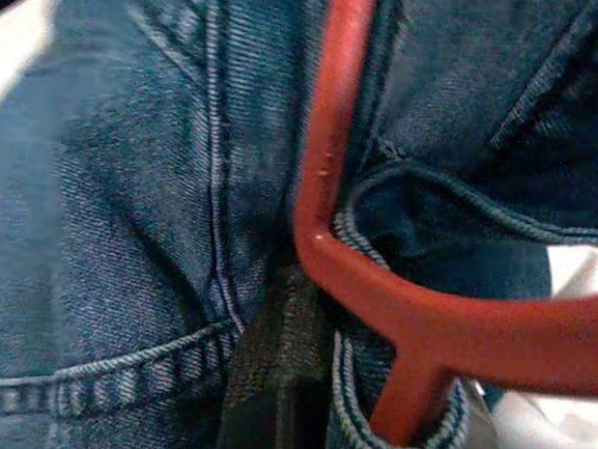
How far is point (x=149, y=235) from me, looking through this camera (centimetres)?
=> about 8.2 centimetres
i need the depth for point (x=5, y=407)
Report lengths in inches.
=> about 3.7 inches
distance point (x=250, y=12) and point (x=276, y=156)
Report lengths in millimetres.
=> about 25 millimetres
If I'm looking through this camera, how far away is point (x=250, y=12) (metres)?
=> about 0.072 metres
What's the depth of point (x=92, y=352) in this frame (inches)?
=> about 3.2 inches
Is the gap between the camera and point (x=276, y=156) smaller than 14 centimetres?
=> yes
